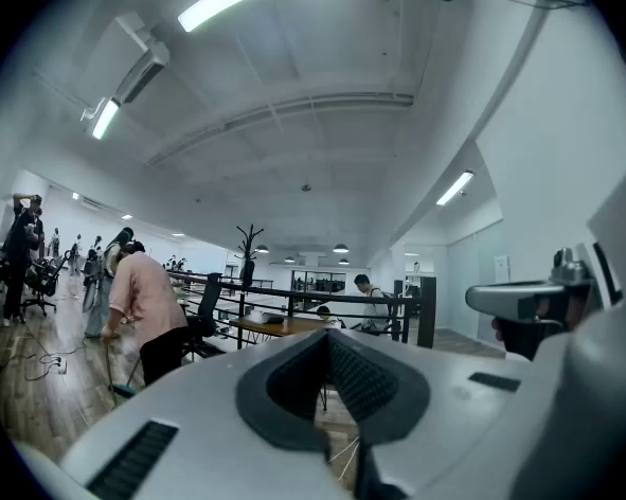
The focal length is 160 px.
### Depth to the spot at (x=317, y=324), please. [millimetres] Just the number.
1564

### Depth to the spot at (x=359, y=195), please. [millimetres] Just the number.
4258

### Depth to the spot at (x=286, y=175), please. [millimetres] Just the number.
3775

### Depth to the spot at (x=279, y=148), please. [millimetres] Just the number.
2975

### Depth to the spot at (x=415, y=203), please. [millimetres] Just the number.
1969

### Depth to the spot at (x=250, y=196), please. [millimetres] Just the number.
4736

